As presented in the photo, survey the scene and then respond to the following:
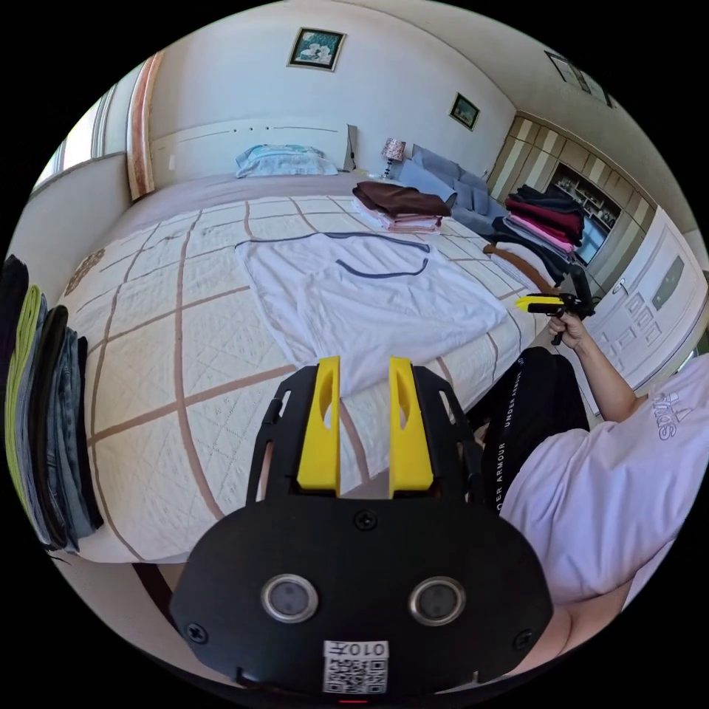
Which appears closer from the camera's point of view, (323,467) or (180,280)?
(323,467)

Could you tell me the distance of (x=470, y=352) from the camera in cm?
35.2

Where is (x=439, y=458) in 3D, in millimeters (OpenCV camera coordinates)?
(30, 35, 67)

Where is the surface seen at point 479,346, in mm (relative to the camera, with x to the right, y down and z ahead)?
(243, -31, 370)

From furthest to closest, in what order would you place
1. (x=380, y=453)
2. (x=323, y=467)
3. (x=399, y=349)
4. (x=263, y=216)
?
1. (x=263, y=216)
2. (x=399, y=349)
3. (x=380, y=453)
4. (x=323, y=467)

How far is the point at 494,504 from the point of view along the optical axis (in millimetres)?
267

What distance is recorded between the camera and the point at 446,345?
13.25 inches

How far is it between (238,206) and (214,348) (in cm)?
70.4

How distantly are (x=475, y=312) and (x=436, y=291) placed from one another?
0.330 feet

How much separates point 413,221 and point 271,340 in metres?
0.658

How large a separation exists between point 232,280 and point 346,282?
0.716 feet

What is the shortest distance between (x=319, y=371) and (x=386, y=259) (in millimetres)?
450

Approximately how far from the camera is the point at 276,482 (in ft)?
0.197

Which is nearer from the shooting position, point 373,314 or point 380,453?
point 380,453

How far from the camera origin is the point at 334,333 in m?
0.299

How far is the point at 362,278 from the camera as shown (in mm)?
397

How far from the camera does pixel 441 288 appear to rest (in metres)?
0.435

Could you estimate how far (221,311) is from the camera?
285 mm

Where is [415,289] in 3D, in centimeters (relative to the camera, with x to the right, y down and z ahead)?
(12.1, -15.2, 40.8)

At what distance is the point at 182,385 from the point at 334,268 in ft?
1.127

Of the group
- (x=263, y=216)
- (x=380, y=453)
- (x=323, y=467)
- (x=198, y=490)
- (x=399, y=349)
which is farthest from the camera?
(x=263, y=216)

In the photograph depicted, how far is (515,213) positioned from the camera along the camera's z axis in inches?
20.61

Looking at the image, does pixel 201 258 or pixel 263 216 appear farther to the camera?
pixel 263 216
